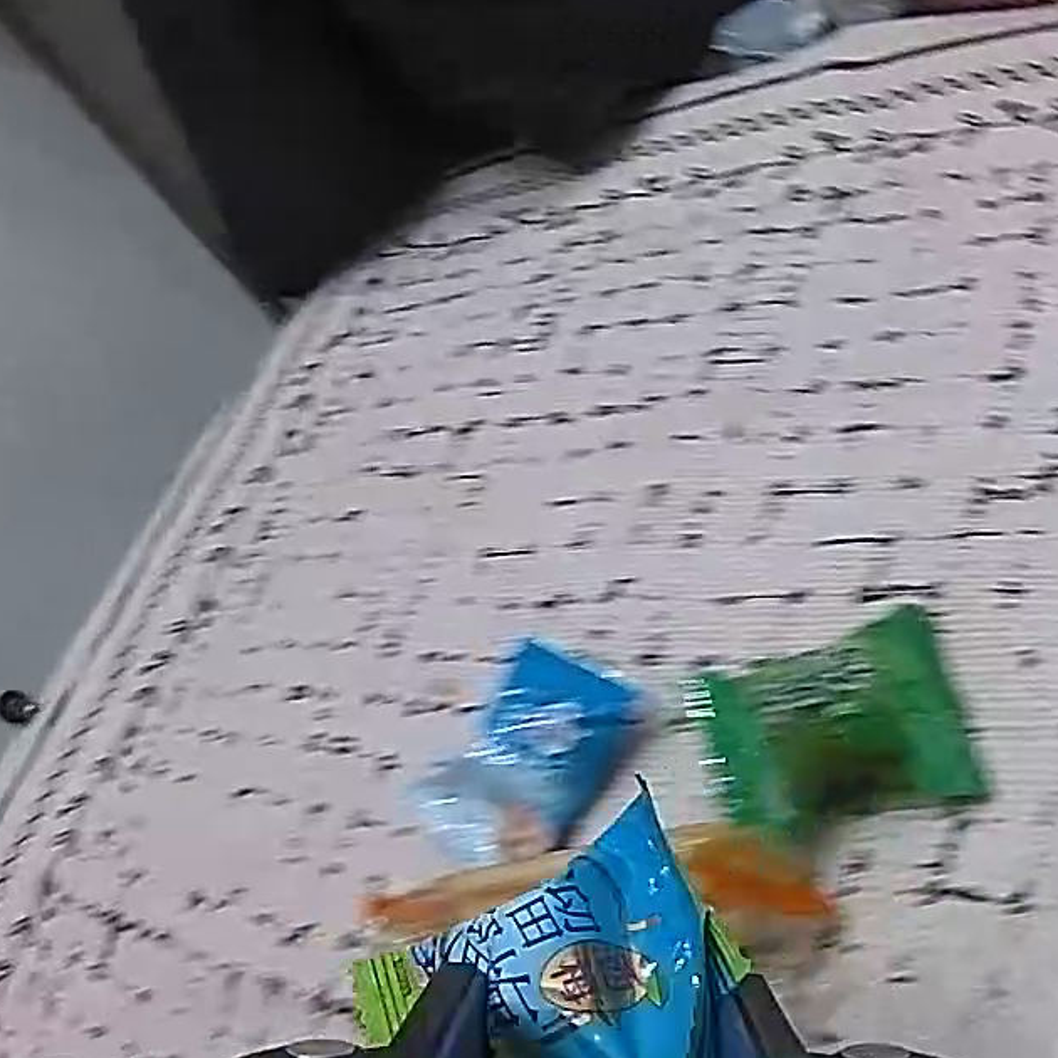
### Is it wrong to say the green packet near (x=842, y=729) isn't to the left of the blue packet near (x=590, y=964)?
no

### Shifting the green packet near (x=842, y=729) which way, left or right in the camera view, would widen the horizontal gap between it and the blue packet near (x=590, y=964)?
right

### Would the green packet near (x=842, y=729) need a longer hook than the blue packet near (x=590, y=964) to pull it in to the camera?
yes

